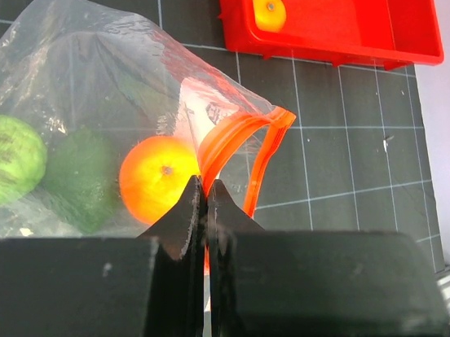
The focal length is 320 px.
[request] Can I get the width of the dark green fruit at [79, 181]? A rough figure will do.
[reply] 82 millimetres
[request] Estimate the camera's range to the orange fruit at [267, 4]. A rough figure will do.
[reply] 398 millimetres
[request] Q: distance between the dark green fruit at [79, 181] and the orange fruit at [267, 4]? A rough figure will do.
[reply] 303 millimetres
